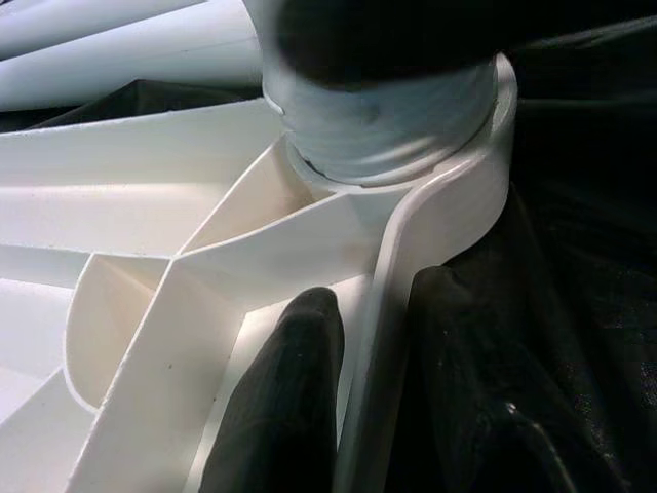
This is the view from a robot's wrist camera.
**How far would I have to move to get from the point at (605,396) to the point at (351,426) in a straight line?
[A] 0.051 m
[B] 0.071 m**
[A]

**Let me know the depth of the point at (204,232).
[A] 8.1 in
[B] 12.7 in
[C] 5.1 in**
[C]

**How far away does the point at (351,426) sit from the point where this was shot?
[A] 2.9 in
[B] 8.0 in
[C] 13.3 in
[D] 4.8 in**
[A]

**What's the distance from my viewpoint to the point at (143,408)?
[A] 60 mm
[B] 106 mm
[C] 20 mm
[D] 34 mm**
[B]

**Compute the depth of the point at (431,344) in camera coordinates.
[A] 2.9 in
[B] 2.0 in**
[A]

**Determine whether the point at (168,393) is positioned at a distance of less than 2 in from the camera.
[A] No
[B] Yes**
[A]

